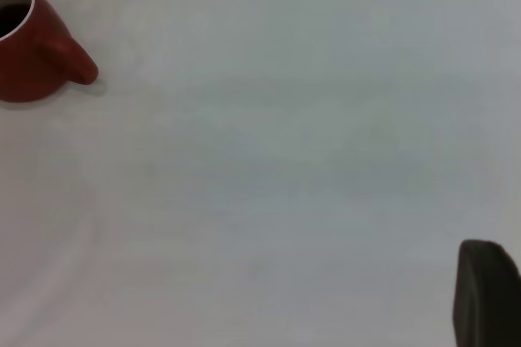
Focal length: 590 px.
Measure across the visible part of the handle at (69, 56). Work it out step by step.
Physical size ~ 2.6 cm
Opposite edges: (60, 67), (79, 46)
Size in pixels = sqrt((79 - 60)**2 + (67 - 46)**2) = 28 px
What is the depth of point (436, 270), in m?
0.474
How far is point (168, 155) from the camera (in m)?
0.525
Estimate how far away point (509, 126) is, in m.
0.539
